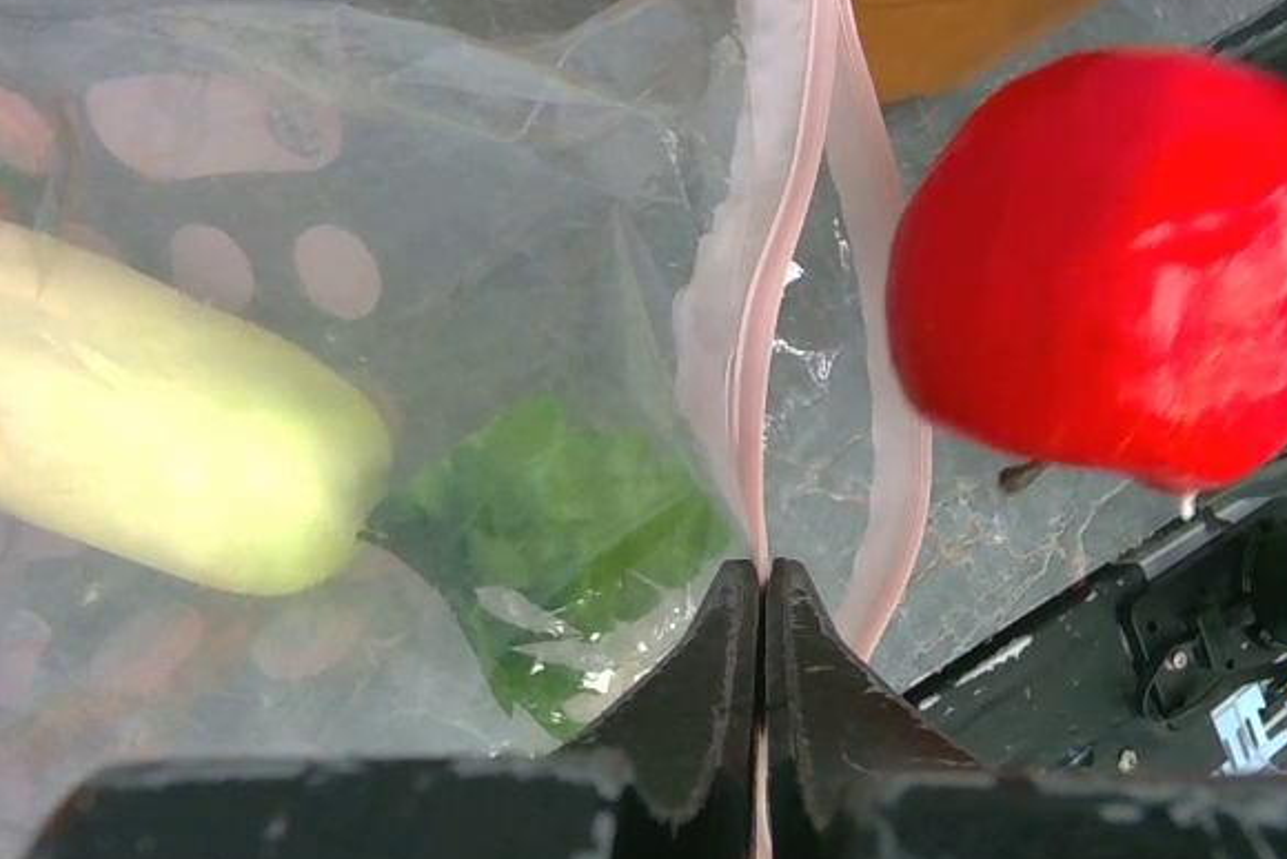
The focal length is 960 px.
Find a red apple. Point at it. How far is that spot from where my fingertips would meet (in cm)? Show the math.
Where the fingertips would meet: pixel (763, 585), depth ≈ 14.9 cm
Red apple: pixel (1137, 238), depth ≈ 13.0 cm
Forward = object depth - fingertip depth = 13.0 - 14.9 = -1.9 cm
Right of the fingertips ≈ 5.1 cm
Down from the fingertips ≈ -4.9 cm
Distance = √(forward² + right² + down²) = √((-1.9)² + 5.1² + (-4.9)²) = 7.3 cm
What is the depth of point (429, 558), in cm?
31.0
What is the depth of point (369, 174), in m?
0.32
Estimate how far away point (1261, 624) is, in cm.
47.5
